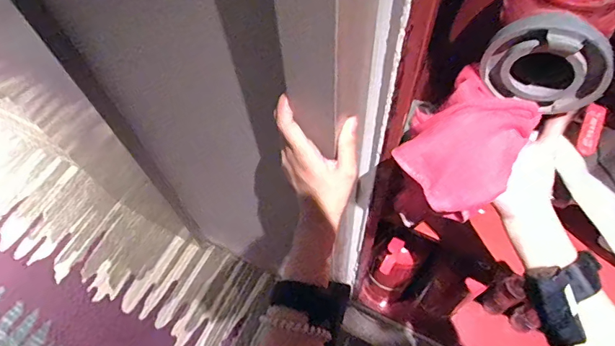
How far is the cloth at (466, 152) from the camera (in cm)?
41.7
